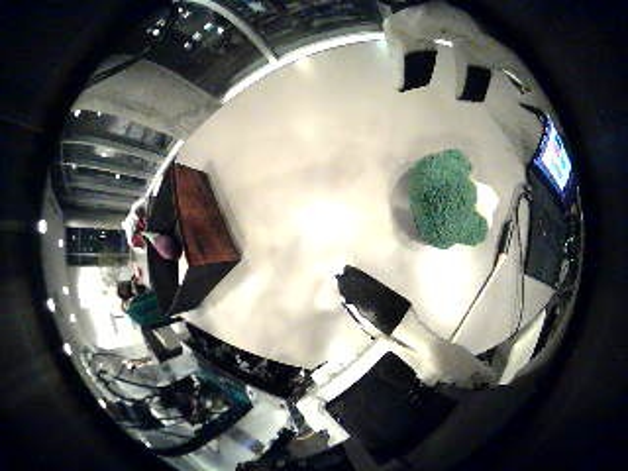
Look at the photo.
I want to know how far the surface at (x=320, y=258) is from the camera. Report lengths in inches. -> 10.8
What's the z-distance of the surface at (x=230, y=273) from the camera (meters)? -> 0.364
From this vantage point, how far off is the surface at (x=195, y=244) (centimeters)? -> 25.7
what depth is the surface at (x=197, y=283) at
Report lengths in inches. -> 11.2
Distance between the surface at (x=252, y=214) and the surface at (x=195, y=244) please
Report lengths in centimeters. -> 14.7
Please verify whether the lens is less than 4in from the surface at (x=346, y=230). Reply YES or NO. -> NO
